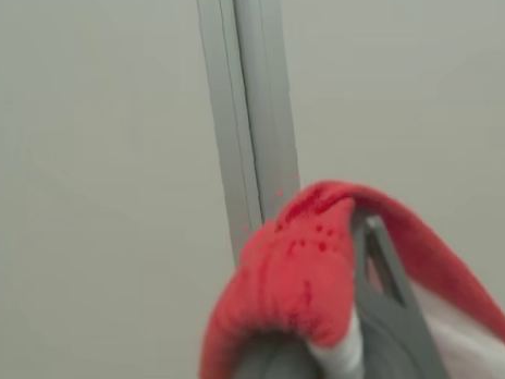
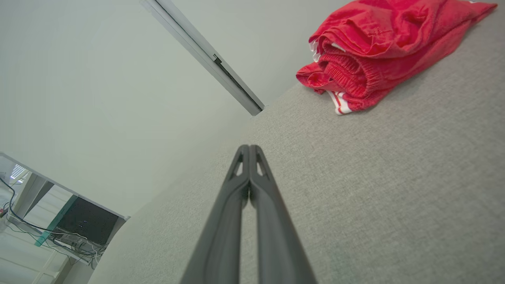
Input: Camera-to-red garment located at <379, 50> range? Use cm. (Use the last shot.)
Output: 18.9 centimeters
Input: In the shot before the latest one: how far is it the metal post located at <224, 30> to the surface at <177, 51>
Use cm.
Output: 4.1 centimeters
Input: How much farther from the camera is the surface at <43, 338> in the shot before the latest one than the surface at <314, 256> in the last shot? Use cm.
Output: 24.6 centimeters
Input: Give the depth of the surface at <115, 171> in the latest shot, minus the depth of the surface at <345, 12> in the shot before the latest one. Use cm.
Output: 46.4 centimeters
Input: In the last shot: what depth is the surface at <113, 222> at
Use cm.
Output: 192.1 centimeters
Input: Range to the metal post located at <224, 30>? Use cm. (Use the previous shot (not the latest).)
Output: 42.9 centimeters
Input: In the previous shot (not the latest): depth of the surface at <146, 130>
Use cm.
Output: 41.7 centimeters
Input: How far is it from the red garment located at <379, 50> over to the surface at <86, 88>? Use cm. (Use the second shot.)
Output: 89.0 centimeters
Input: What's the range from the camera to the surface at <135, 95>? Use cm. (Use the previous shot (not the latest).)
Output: 41.2 centimeters
